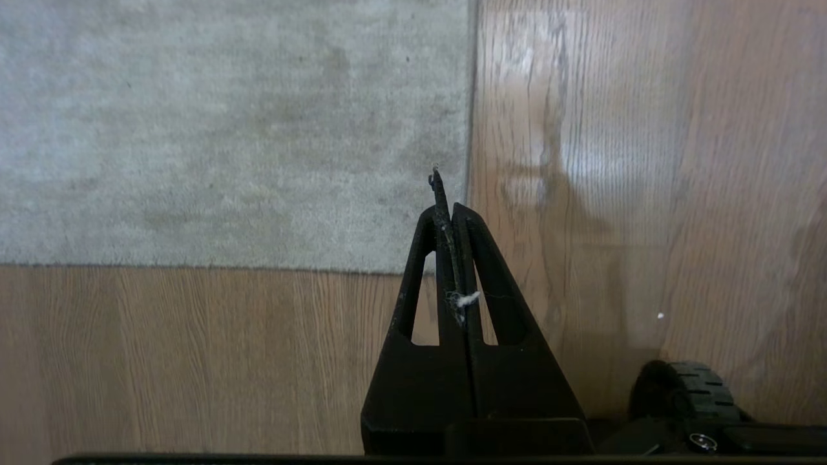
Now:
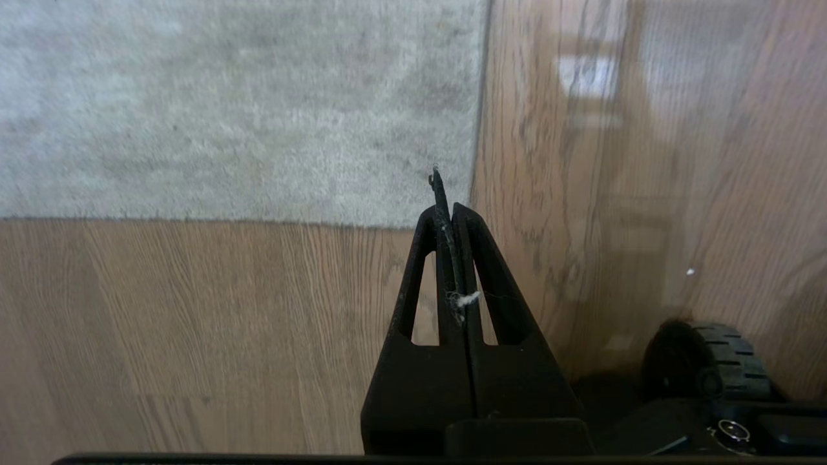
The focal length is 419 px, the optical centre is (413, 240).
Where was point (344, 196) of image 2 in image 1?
[351, 244]
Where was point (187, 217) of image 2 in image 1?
[211, 264]
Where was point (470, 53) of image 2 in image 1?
[457, 128]
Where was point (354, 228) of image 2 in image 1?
[359, 274]
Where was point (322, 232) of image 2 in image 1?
[330, 278]
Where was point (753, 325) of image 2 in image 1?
[725, 367]
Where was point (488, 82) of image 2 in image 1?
[473, 151]
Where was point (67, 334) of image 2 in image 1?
[80, 381]
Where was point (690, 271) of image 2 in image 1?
[660, 315]
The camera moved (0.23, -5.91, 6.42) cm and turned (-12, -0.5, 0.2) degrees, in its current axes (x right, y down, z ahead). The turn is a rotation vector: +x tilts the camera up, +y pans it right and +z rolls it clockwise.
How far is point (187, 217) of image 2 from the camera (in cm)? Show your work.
Match in image 1: (211, 264)
Lens distortion: small
Without the rotation = (211, 264) rotated by (12, 0.5, -0.2) degrees = (213, 177)
Parallax in y = 177 - 217 = -40 px
Pixels from centre = 177 - 240 = -63 px
Depth = (focal length * move down - pixels from centre * move ahead) / parallax = (419 * (-5.91) - (-63) * 6.42) / (-40) = (-2476.29 - (-404.46)) / (-40) = -2071.83 / (-40) = 51.8 cm
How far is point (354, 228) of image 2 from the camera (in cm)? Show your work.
Match in image 1: (359, 274)
Lens distortion: small
Without the rotation = (359, 274) rotated by (12, 0.5, -0.2) degrees = (362, 186)
Parallax in y = 186 - 228 = -42 px
Pixels from centre = 186 - 240 = -54 px
Depth = (focal length * move down - pixels from centre * move ahead) / parallax = (419 * (-5.91) - (-54) * 6.42) / (-42) = (-2476.29 - (-346.68)) / (-42) = -2129.61 / (-42) = 50.7 cm
